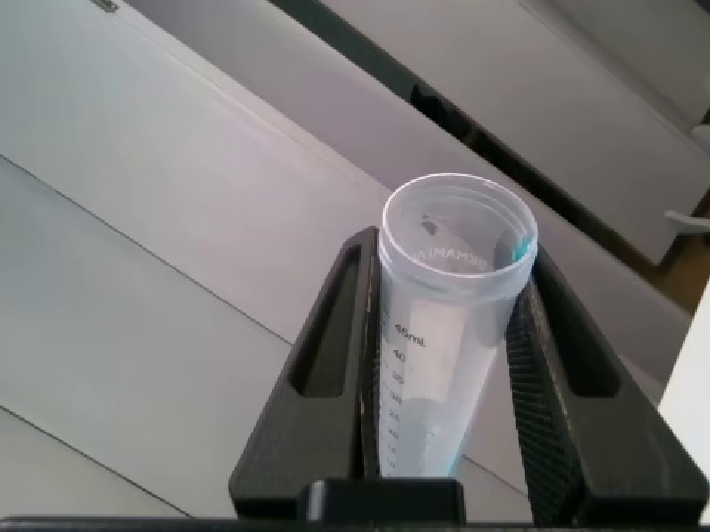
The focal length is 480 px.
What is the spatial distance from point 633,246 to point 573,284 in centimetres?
56.4

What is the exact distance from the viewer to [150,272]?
112.5 cm

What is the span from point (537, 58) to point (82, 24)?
1.24m

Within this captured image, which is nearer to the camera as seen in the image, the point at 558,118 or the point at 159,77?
the point at 159,77

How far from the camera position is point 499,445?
1.08 meters

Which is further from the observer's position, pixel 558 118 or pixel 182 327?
pixel 558 118

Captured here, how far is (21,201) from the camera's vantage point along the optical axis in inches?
44.03

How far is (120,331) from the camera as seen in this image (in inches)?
43.15

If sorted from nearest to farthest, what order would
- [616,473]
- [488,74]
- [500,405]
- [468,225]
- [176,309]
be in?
[616,473] → [468,225] → [500,405] → [176,309] → [488,74]

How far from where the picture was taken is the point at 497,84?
1.48 m

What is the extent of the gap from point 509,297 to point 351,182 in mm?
826

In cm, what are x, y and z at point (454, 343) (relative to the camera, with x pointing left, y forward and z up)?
(-2.3, 10.7, -1.8)

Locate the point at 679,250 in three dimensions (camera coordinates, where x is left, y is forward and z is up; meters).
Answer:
(-1.119, 1.556, 0.053)

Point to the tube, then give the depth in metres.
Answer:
(447, 348), 0.108 metres

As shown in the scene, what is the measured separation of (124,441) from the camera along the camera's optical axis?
3.483ft

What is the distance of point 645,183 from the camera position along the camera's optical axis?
1515mm

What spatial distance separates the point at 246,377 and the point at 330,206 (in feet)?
1.49

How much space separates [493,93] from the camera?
4.864ft
